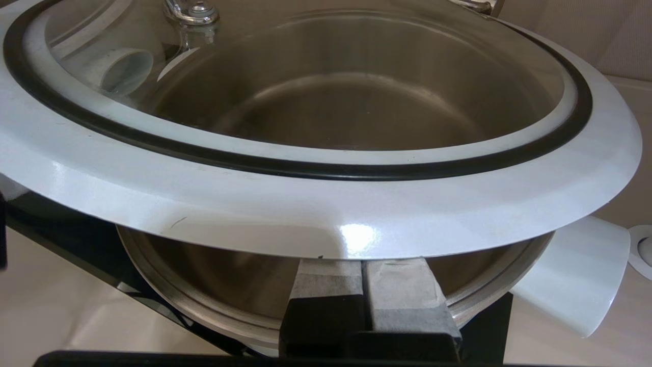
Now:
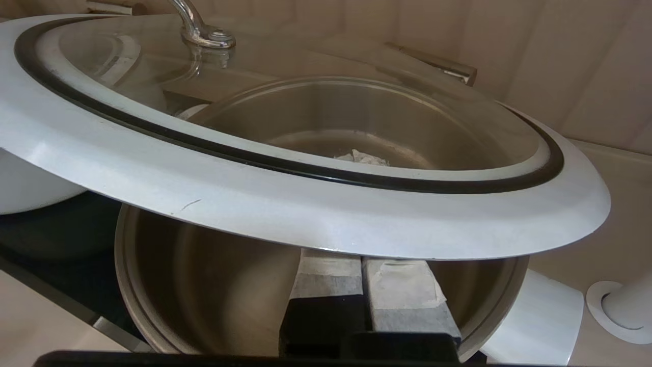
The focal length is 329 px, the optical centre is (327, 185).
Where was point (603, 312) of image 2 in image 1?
[639, 256]
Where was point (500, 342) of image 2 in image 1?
[533, 280]
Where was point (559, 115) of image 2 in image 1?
[597, 49]
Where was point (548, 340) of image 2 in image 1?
[591, 279]
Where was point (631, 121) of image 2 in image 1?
out of view
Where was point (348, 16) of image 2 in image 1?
out of view
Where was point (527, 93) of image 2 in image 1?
[561, 23]
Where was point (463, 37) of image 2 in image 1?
out of view
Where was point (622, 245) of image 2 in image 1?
out of view
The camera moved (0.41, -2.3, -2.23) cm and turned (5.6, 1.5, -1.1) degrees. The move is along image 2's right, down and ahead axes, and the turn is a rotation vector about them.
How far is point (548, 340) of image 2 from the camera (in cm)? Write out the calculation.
Same point in image 1: (591, 279)
Lens distortion: small
Corrected for the turn = (591, 279) rotated by (-5.6, -1.5, 1.1) degrees = (584, 318)
Shift in x = 584 - 548 = 36 px
Pixels from centre = 584 - 327 = 257 px
Depth = (focal length * move right - pixels from centre * move ahead) / shift = (329 * 0.41 - 257 * (-2.23)) / 36 = (134.89 - (-573.11)) / 36 = 708 / 36 = 19.7 cm
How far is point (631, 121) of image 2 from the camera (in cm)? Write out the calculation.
Same point in image 1: out of view, so can't triangulate
Depth by eye ≈ 37.2 cm
